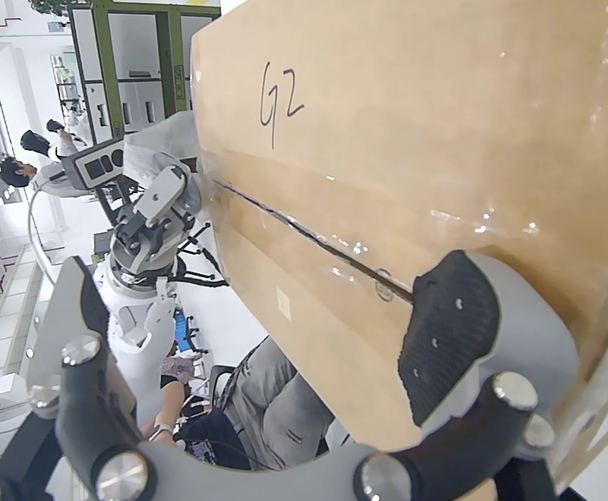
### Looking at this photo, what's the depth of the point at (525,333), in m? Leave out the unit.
0.075

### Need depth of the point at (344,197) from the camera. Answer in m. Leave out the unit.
0.152

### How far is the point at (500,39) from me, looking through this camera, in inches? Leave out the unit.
3.2

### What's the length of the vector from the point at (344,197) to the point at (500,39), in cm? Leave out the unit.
8.1

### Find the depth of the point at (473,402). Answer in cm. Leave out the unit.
7.2

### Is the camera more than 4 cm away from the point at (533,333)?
yes

